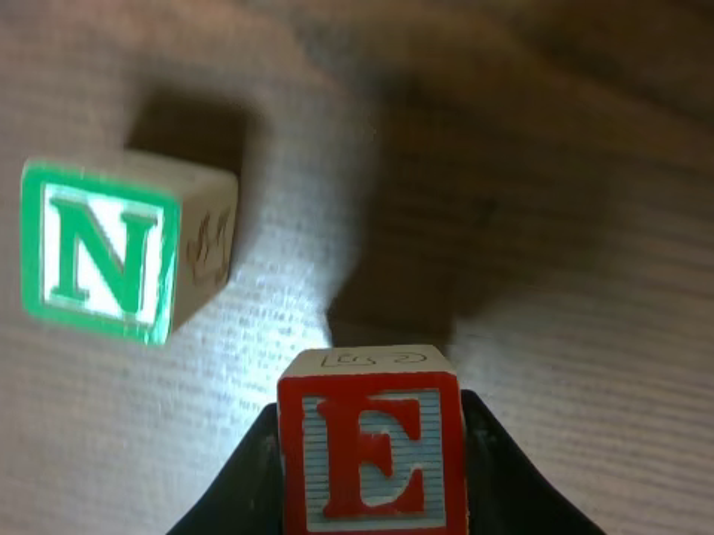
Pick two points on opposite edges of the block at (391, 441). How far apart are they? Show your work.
Actual size ≈ 2.9 cm
Edge pixels: (281, 446), (463, 438)
Apparent size = sqrt((463 - 281)^2 + (446 - 438)^2) = 182 px
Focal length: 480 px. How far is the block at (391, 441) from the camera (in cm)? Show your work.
Depth = focal length * actual size / apparent size = 480 * 2.9 / 182 = 7.6 cm
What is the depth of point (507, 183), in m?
0.11
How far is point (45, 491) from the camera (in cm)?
14.2
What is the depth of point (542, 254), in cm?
10.9
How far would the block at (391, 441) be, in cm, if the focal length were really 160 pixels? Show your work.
Depth = focal length * actual size / apparent size = 160 * 2.9 / 182 = 2.5 cm
